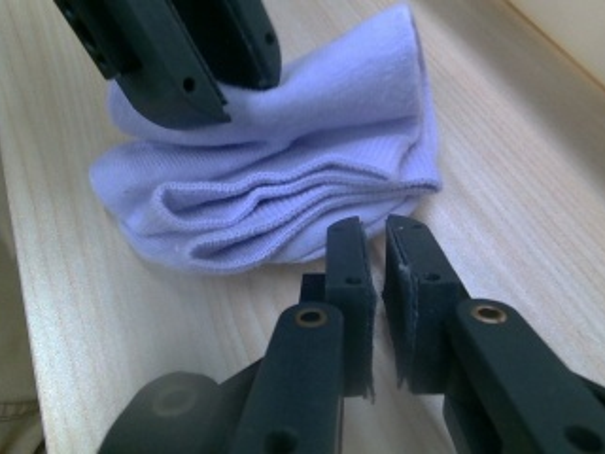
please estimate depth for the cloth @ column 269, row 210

10.4 centimetres or so.

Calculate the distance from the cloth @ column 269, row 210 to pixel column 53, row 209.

They're about 9.1 centimetres apart.

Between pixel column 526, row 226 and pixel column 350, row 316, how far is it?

7.6 centimetres

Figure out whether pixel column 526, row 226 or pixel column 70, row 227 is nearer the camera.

Pixel column 526, row 226.

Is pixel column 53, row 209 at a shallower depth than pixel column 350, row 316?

nope

